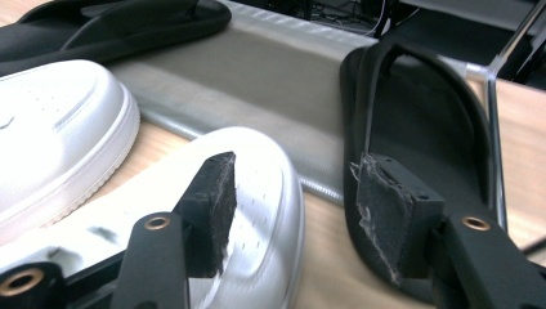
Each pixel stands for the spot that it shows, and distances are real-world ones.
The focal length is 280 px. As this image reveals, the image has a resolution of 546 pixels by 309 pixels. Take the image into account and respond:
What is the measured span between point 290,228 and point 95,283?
92 millimetres

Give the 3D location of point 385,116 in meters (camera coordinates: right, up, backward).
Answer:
(0.095, 0.032, -0.234)

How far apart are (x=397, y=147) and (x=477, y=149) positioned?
0.052m

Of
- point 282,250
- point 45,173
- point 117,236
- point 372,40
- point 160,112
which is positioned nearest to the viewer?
point 117,236

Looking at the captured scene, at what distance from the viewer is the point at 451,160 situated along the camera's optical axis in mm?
201

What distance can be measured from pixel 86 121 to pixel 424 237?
0.637ft

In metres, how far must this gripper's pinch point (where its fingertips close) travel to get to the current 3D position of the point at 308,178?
0.099

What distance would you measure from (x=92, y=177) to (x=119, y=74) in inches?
5.65

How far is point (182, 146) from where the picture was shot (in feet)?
0.759

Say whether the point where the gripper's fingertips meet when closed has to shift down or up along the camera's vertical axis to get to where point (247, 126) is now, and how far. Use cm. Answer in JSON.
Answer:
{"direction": "up", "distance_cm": 3.1}

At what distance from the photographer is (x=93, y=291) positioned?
62mm

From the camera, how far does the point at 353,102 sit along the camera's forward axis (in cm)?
23.7

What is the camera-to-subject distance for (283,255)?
0.130 meters

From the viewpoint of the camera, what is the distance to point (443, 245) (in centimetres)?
6.6

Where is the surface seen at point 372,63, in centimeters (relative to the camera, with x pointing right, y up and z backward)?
(7.9, 7.1, -21.9)

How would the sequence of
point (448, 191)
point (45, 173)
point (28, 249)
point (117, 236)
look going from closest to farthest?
point (28, 249), point (117, 236), point (45, 173), point (448, 191)

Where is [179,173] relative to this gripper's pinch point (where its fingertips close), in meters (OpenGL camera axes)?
(-0.054, -0.003, -0.024)

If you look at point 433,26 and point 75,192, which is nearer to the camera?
point 75,192

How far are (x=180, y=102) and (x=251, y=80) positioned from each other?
78 mm

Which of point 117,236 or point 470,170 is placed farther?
point 470,170

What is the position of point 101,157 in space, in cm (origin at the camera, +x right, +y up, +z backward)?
(-11.6, -0.2, -18.8)

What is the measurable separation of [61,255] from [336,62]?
0.323 metres

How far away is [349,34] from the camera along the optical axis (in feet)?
1.245

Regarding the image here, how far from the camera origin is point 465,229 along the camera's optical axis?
63 millimetres

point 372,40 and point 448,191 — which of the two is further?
point 372,40

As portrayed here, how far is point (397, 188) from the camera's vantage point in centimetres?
7.7

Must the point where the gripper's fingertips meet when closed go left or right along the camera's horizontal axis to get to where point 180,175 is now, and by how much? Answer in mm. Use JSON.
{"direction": "left", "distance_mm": 53}
